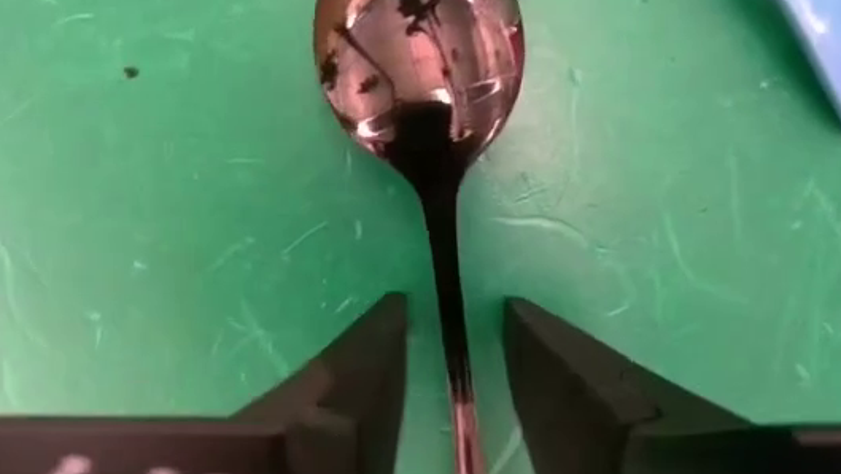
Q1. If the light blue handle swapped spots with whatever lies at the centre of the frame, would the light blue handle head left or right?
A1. Left

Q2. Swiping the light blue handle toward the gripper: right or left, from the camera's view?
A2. Left

